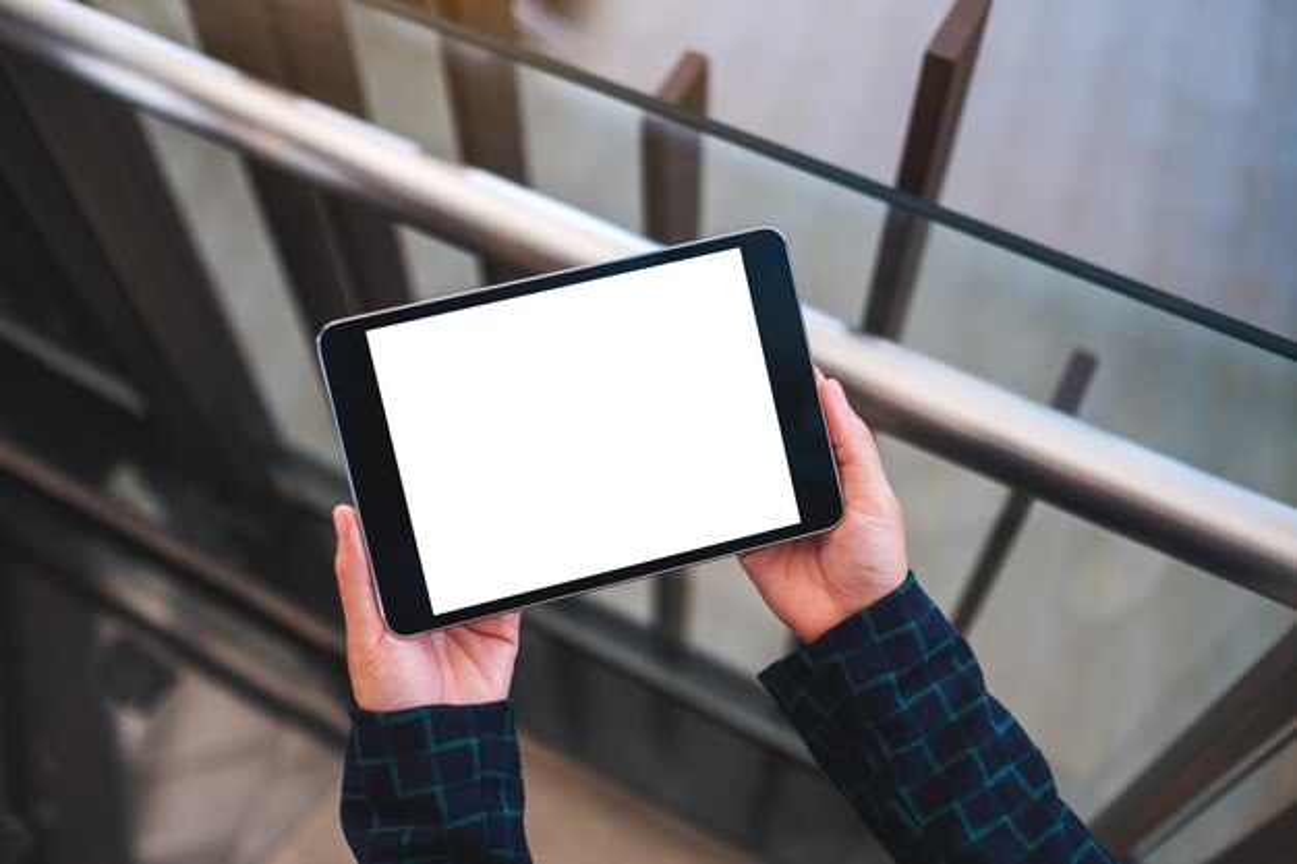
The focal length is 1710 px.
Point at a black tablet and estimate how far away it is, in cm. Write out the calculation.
Pixel: (579, 427)
Edges: (351, 481), (811, 373)
Size in pixels = √((811 − 351)² + (481 − 373)²) = 473 px
Actual size ≈ 19.8 cm
Distance = focal length × actual size ÷ size in pixels = 1710 × 19.8 ÷ 473 = 71.6 cm
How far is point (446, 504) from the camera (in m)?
0.72
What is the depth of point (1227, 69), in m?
1.09
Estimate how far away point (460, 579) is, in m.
0.72
